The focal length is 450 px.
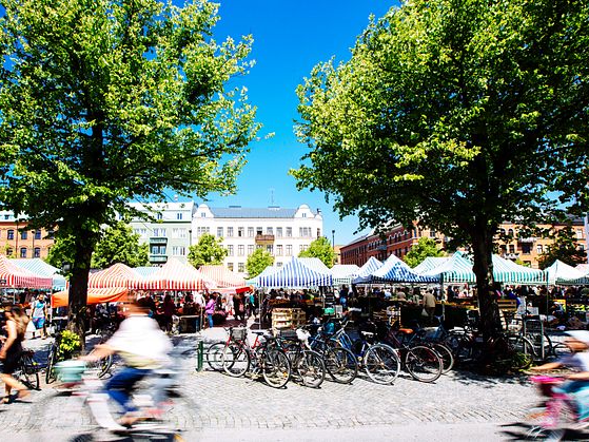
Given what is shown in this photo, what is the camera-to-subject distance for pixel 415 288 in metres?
43.5

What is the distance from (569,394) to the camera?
5949 millimetres

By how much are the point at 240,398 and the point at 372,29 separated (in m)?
10.8

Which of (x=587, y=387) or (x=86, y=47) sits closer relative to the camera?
(x=587, y=387)

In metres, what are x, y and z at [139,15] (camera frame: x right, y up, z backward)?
(-3.97, 5.26, -11.35)

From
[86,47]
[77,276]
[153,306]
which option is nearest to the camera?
[86,47]

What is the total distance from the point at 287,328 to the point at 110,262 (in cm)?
4376

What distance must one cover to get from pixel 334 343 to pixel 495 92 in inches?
265

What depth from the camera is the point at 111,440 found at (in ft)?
18.0

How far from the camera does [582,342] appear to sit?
6034 mm

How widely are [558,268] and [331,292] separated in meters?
20.8

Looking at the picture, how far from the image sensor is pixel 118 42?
10710 mm

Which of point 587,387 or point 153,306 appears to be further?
point 153,306

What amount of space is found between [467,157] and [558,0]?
11.4ft

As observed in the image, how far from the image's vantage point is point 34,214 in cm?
1017

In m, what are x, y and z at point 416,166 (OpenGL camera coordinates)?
(3.01, 1.36, -11.33)

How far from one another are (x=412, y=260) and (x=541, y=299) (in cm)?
4785

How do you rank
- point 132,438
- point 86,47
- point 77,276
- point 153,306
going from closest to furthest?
point 132,438 < point 86,47 < point 77,276 < point 153,306

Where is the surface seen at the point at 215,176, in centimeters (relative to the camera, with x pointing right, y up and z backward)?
(-224, 125, -1263)

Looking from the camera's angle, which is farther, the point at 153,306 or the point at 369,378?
the point at 153,306

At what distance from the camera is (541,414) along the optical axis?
6123 mm

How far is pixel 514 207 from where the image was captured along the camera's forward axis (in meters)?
11.1

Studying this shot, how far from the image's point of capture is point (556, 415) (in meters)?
5.96
